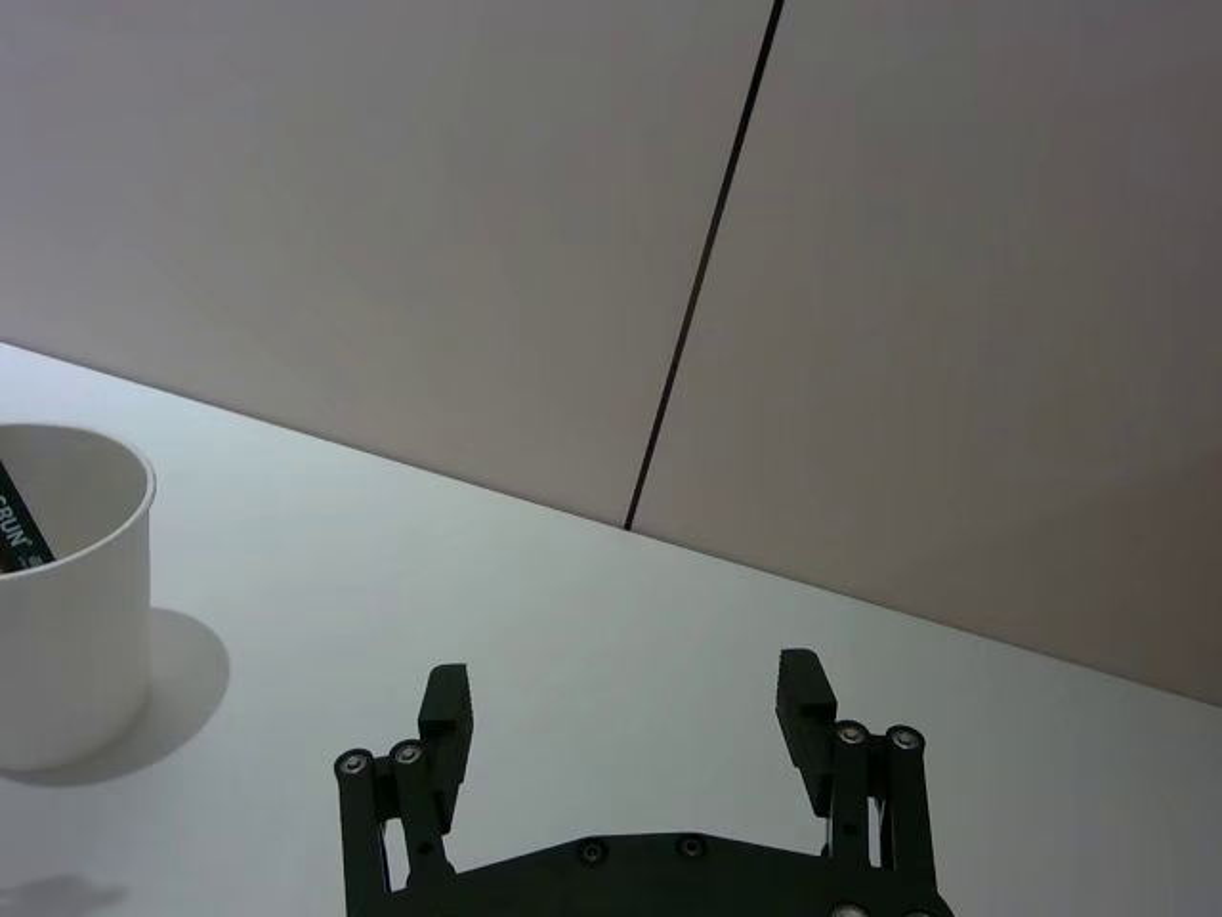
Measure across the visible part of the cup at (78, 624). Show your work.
Physical size ≈ 13.2 cm
Endpoints: (78, 428), (78, 761)
Size in pixels = 761 − 428 = 333 px
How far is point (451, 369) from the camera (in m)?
0.46
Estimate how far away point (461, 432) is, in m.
0.48
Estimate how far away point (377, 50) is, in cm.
36.9
